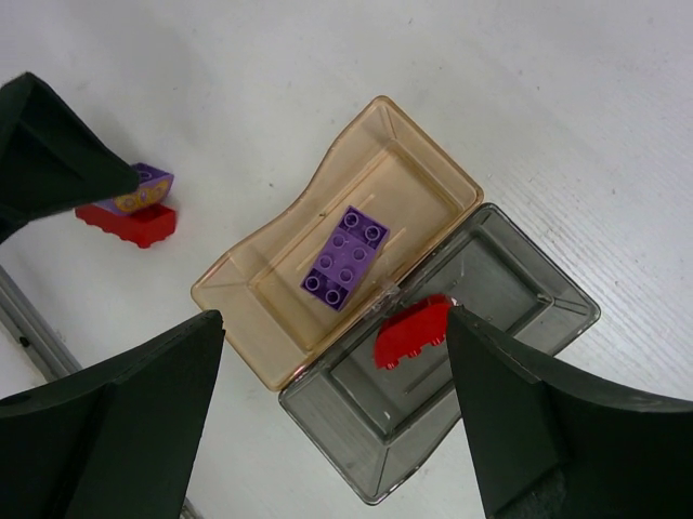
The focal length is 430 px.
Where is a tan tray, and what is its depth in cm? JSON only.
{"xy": [383, 168], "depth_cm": 29.0}
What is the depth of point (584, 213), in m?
0.265
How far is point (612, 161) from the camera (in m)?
0.262
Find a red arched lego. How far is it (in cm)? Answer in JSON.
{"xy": [419, 324], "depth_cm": 25.1}
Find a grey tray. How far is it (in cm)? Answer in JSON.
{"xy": [376, 422], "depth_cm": 29.2}
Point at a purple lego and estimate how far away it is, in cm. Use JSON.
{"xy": [348, 254], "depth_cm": 27.3}
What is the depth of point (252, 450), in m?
0.312
